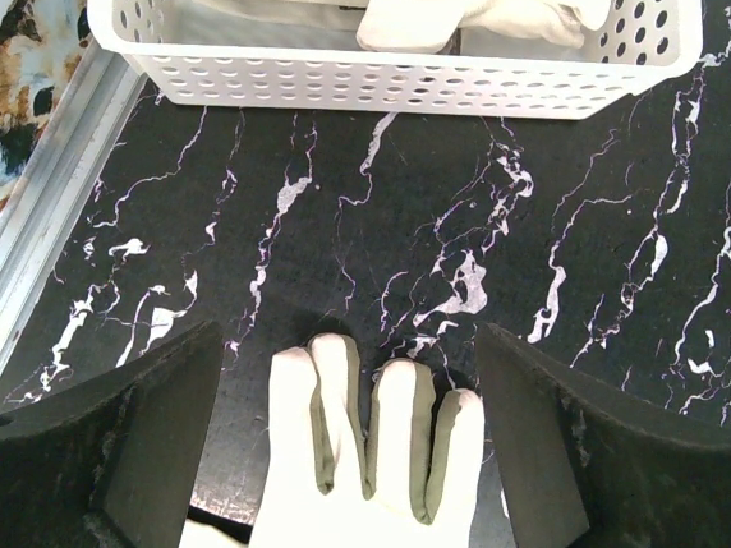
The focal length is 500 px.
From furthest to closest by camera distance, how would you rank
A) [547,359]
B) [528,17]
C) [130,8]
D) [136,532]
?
[528,17] → [130,8] → [547,359] → [136,532]

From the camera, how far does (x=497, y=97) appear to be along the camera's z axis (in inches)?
11.35

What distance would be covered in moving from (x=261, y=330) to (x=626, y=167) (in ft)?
0.85

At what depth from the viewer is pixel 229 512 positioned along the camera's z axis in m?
0.29

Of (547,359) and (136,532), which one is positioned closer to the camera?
(136,532)

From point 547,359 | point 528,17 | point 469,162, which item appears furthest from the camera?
point 469,162

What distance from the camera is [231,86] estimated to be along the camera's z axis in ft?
0.88

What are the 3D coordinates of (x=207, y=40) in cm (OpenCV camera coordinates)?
(-9.8, -14.6, 30.7)

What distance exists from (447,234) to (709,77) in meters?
0.21

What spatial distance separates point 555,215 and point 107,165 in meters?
0.28

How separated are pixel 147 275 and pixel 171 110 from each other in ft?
0.34

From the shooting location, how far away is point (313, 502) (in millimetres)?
273

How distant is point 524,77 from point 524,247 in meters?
0.11

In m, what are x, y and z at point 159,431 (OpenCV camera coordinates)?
(-0.042, 0.032, 0.101)

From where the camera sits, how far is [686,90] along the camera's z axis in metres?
0.34

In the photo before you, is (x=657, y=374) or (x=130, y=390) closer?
(x=130, y=390)

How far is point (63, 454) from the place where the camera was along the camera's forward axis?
67 millimetres

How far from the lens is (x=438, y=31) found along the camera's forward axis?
10.03 inches

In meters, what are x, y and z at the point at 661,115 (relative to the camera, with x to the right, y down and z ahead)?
(0.199, -0.107, 0.339)

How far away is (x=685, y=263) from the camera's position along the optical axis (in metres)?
0.33

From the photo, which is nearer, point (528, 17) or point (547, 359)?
point (547, 359)

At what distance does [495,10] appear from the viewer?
280 millimetres

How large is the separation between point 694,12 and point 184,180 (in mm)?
290
